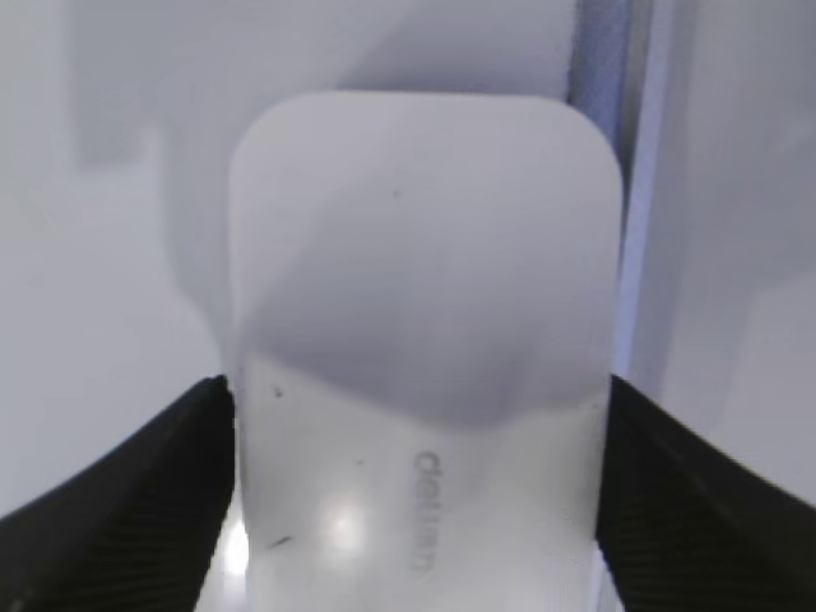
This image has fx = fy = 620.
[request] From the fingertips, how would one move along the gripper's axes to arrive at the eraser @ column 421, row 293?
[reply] 0.1 inches right, 1.2 inches up, 0.3 inches back
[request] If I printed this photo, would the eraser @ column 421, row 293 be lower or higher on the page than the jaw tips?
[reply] higher
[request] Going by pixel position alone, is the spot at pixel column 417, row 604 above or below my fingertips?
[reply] below
